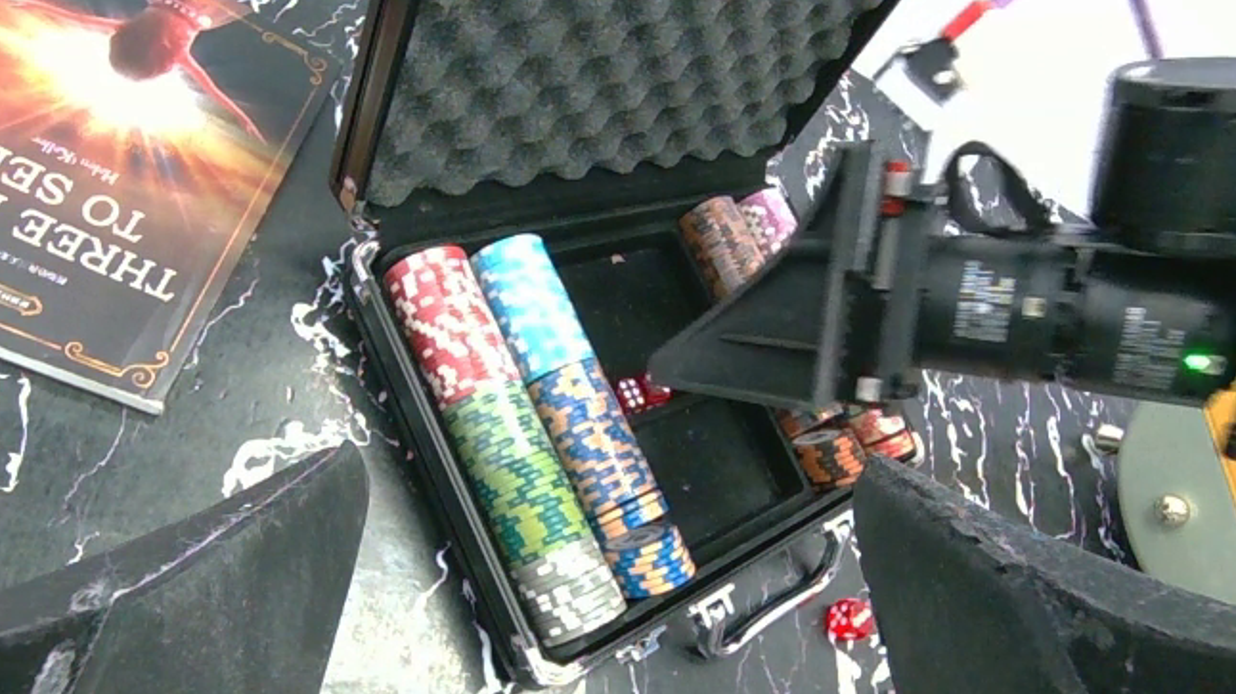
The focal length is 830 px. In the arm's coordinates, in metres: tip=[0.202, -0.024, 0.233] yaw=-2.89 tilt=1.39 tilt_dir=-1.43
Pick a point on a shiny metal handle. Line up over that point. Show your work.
Shiny metal handle: pixel (724, 637)
Going straight down, the gripper lands at: (309, 642)
Error right in the image ~ 0.203 m
Error up in the image ~ 0.020 m
Image right, in the arm's axes = (cos(yaw), sin(yaw)) = (cos(-2.89), sin(-2.89)) = (-0.969, -0.249)
Image up, in the arm's axes = (-sin(yaw), cos(yaw)) = (0.249, -0.969)
Move = error right * image right + error up * image up = 0.203 * (-0.969, -0.249) + 0.020 * (0.249, -0.969) = (-0.192, -0.070) m
Target = tip + move = (0.202, -0.024) + (-0.192, -0.070) = (0.010, -0.094) m
Length of the move = sqrt((-0.192)**2 + (-0.070)**2) = 0.204 m
Lined up to begin with (within 0.02 m)? 0.204 >= 0.02, so no
